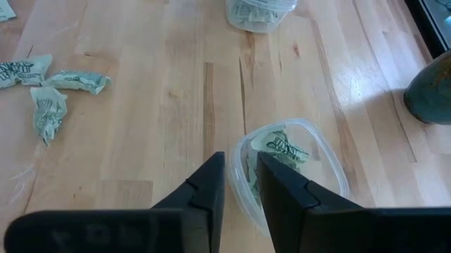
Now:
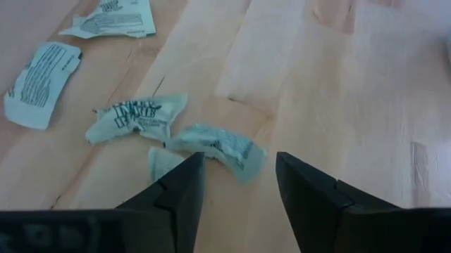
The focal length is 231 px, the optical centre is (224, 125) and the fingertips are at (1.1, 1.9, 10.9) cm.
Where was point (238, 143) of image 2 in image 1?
[92, 76]
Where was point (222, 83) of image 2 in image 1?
[79, 46]
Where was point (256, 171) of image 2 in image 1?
[103, 88]
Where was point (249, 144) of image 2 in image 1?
[101, 76]
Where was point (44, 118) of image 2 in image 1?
out of view
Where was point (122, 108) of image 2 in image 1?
[1, 66]
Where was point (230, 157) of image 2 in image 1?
[87, 84]
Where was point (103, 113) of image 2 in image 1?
out of view
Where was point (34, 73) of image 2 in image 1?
out of view
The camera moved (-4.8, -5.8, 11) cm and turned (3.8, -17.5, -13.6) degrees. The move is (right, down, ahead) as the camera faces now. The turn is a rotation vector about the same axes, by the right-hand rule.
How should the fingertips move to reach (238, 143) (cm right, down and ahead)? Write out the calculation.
Match in image 1: (92, 76)
Lens distortion: small
Corrected for the turn = (92, 76) rotated by (-3.8, 17.5, 13.6) degrees = (186, 78)
Shift in y = 78 - 143 = -65 px
Pixels from centre = 78 - 125 = -47 px
Depth = (focal length * move down - pixels from centre * move ahead) / shift = (231 * (-5.8) - (-47) * 11) / (-65) = (-1339.8 - (-517)) / (-65) = -822.8 / (-65) = 12.7 cm
Right of the camera = (x - centre x) * depth / focal length = (238 - 224) * 12.7 / 231 = 0.8 cm
Down from the camera = (y - centre y) * depth / focal length = (143 - 125) * 12.7 / 231 = 1.0 cm
Offset = (right, down, depth) - fingertips = (0.8, 1.0, 12.7) - (1.1, 1.9, 10.9) = (-0.3, -0.9, 1.8) cm
Would closing now pinch that exact spot? no
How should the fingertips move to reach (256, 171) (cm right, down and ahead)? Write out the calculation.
Match in image 1: (103, 88)
Lens distortion: small
Corrected for the turn = (103, 88) rotated by (-3.8, 17.5, 13.6) degrees = (192, 90)
Shift in y = 90 - 171 = -81 px
Pixels from centre = 90 - 125 = -35 px
Depth = (focal length * move down - pixels from centre * move ahead) / shift = (231 * (-5.8) - (-35) * 11) / (-81) = (-1339.8 - (-385)) / (-81) = -954.8 / (-81) = 11.8 cm
Right of the camera = (x - centre x) * depth / focal length = (256 - 224) * 11.8 / 231 = 1.6 cm
Down from the camera = (y - centre y) * depth / focal length = (171 - 125) * 11.8 / 231 = 2.3 cm
Offset = (right, down, depth) - fingertips = (1.6, 2.3, 11.8) - (1.1, 1.9, 10.9) = (0.5, 0.4, 0.9) cm
Would closing now pinch that exact spot? maybe
